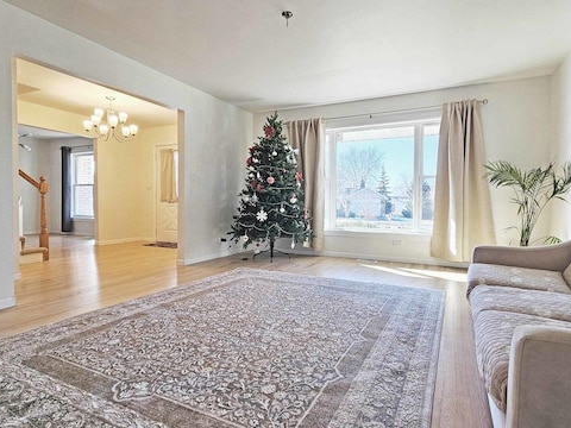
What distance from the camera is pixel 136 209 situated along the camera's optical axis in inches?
310

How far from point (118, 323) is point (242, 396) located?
1351 mm

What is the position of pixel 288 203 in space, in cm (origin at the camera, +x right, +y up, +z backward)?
(6, 16, -504)

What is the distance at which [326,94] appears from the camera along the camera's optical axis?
4.86 meters

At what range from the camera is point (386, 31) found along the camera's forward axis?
118 inches

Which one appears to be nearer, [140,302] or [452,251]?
[140,302]

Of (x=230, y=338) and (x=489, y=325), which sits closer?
(x=489, y=325)

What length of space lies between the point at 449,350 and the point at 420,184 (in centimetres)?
321

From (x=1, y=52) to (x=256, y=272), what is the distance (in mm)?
3112

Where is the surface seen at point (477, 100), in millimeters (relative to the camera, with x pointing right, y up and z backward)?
(2571, 1517, -4226)

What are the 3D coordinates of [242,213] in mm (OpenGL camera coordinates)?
(-662, 10, -5194)

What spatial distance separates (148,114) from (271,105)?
101 inches

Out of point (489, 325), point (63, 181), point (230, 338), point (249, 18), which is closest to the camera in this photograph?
point (489, 325)

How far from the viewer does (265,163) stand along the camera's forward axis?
5011 millimetres

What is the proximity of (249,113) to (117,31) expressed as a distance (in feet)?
9.68

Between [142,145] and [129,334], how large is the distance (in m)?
6.56

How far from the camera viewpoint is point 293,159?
5131 mm

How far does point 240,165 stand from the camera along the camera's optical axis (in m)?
5.86

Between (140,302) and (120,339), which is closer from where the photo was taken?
(120,339)

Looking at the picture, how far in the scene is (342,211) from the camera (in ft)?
18.0

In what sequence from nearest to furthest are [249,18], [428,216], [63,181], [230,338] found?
[230,338] < [249,18] < [428,216] < [63,181]

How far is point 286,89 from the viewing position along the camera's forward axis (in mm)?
4708

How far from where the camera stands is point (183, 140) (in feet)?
15.4
